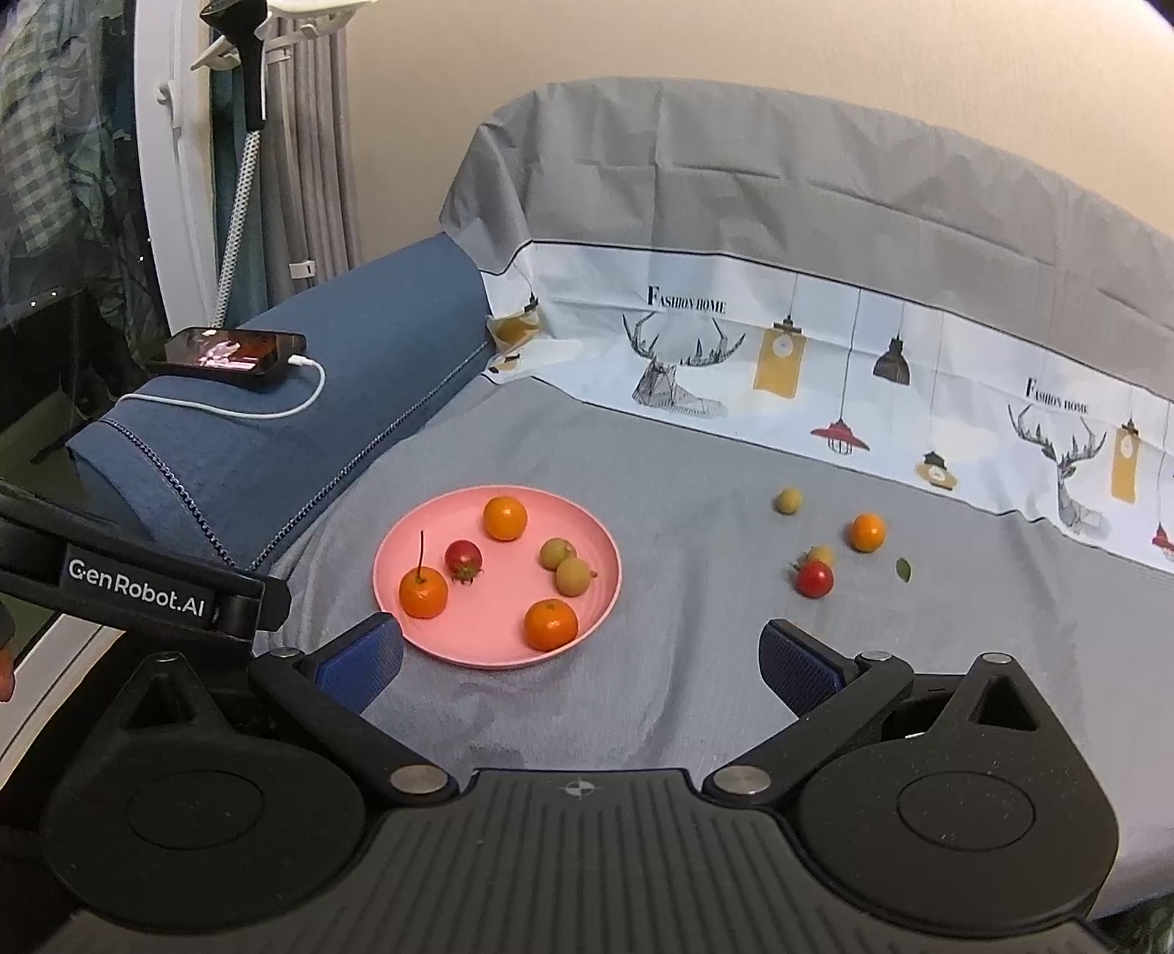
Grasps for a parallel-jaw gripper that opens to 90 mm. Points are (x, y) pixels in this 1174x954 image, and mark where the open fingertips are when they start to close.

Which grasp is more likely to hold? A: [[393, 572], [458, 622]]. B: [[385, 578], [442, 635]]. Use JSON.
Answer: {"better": "A", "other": "slips"}

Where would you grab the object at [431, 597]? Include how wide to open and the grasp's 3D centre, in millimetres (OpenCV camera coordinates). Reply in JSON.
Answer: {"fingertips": [[407, 564], [441, 631]], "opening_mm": 74, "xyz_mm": [-126, 82, 413]}

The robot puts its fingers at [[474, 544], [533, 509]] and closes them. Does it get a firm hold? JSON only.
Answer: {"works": false, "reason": "blocked"}

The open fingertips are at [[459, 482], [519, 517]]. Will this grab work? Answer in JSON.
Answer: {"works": false, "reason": "finger_hits_object"}

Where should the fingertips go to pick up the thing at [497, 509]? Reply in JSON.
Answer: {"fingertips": [[474, 505], [537, 545]]}

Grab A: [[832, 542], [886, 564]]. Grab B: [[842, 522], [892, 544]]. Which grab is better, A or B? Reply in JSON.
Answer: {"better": "B", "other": "misses"}

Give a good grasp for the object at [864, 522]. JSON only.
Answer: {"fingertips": [[832, 531], [896, 544]]}

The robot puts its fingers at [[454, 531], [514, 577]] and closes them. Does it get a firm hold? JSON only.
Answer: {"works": false, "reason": "slips"}

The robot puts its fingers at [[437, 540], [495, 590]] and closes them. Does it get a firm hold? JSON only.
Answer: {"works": true}

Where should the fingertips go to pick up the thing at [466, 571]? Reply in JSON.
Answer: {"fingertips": [[434, 565], [493, 565]]}

